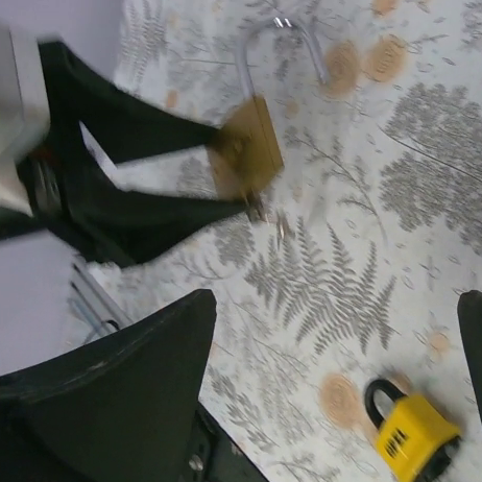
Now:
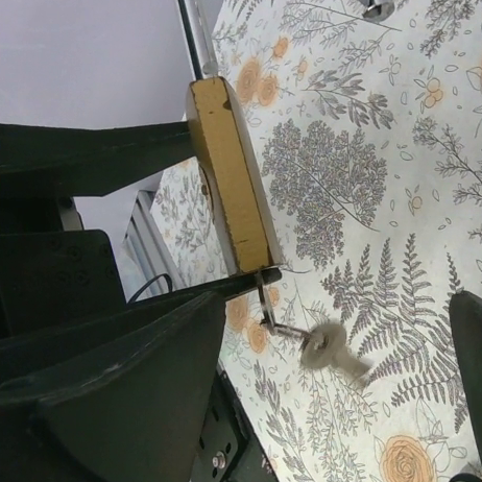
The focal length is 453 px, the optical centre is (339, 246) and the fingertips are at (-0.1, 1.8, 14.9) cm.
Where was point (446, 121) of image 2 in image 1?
[303, 125]
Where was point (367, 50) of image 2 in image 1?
[238, 86]
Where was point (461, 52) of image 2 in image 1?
[302, 72]
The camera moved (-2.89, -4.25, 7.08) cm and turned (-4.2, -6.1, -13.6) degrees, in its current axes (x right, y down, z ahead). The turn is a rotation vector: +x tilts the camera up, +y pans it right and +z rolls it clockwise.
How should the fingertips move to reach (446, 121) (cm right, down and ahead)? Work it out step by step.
Match in image 1: (303, 125)
Lens distortion: small
With the camera's turn undone = (303, 125) rotated by (4.2, 6.1, 13.6) degrees = (385, 89)
Parallax in x = 385 - 446 = -61 px
Pixels from centre = 385 - 339 = 46 px
Depth = (focal length × move right - pixels from centre × move ahead) / parallax = (453 × (-2.89) - 46 × 7.08) / (-61) = (-1309.17 - 325.68) / (-61) = -1634.85 / (-61) = 26.8 cm
Right of the camera = (x - centre x) × depth / focal length = (446 - 339) × 26.8 / 453 = 6.3 cm
Down from the camera = (y - centre y) × depth / focal length = (121 - 246) × 26.8 / 453 = -7.4 cm
Offset = (right, down, depth) - fingertips = (6.3, -7.4, 26.8) - (-0.1, 1.8, 14.9) = (6.4, -9.2, 11.9) cm
Between the fingers? no
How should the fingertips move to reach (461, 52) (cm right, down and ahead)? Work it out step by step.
Match in image 1: (302, 72)
Lens distortion: small
With the camera's turn undone = (302, 72) rotated by (4.2, 6.1, 13.6) degrees = (397, 34)
Parallax in x = 397 - 461 = -64 px
Pixels from centre = 397 - 339 = 58 px
Depth = (focal length × move right - pixels from centre × move ahead) / parallax = (453 × (-2.89) - 58 × 7.08) / (-64) = (-1309.17 - 410.64) / (-64) = -1719.81 / (-64) = 26.9 cm
Right of the camera = (x - centre x) × depth / focal length = (461 - 339) × 26.9 / 453 = 7.2 cm
Down from the camera = (y - centre y) × depth / focal length = (52 - 246) × 26.9 / 453 = -11.5 cm
Offset = (right, down, depth) - fingertips = (7.2, -11.5, 26.9) - (-0.1, 1.8, 14.9) = (7.3, -13.3, 12.0) cm
Between the fingers? no
